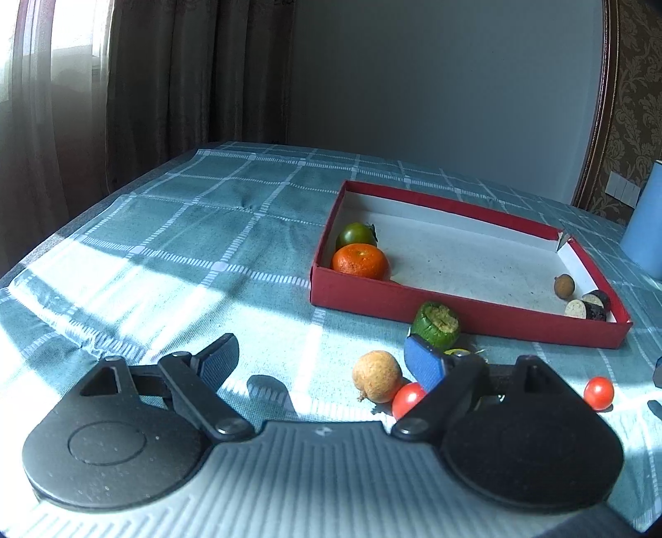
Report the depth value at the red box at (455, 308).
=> Roughly 196 millimeters
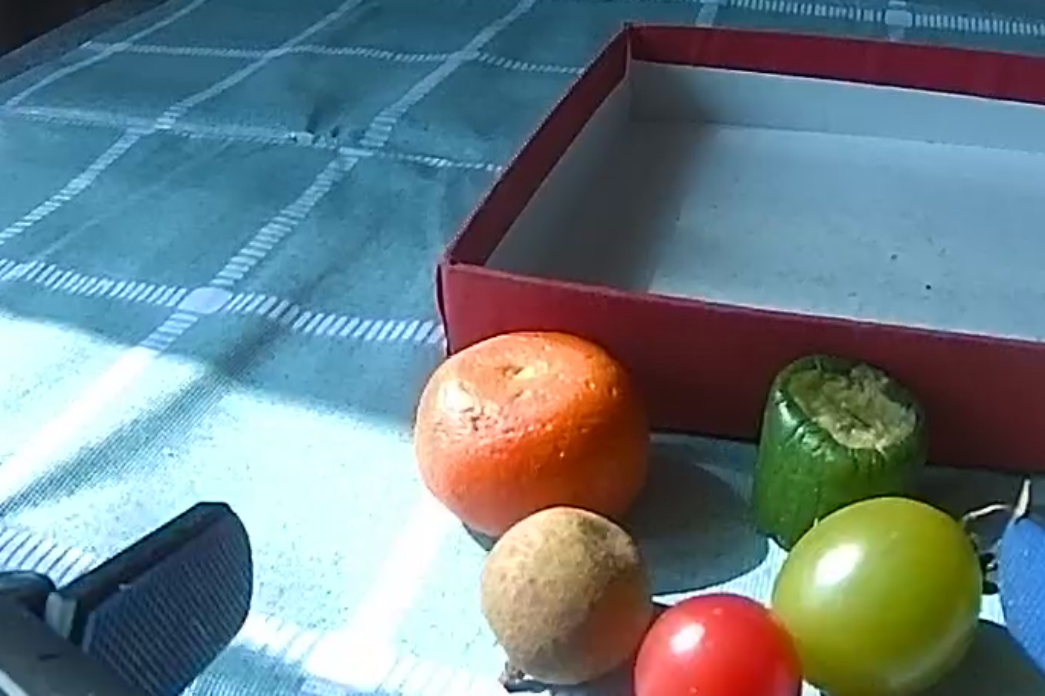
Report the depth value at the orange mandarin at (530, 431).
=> Roughly 202 millimeters
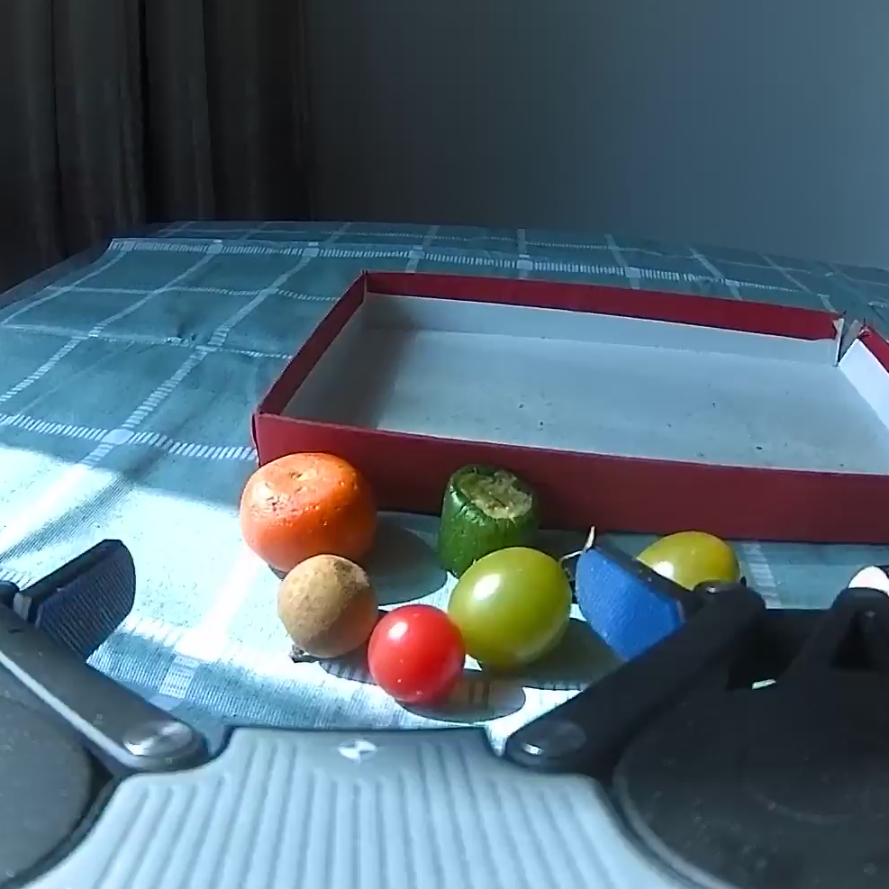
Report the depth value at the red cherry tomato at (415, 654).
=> Roughly 159 millimeters
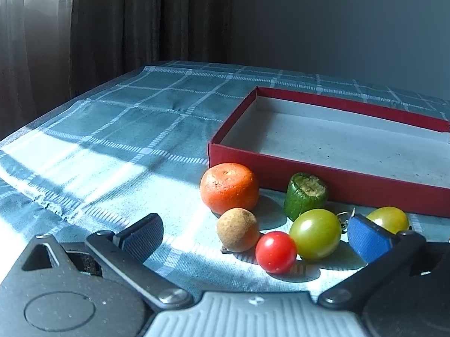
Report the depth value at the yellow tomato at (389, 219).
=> Roughly 174 millimeters
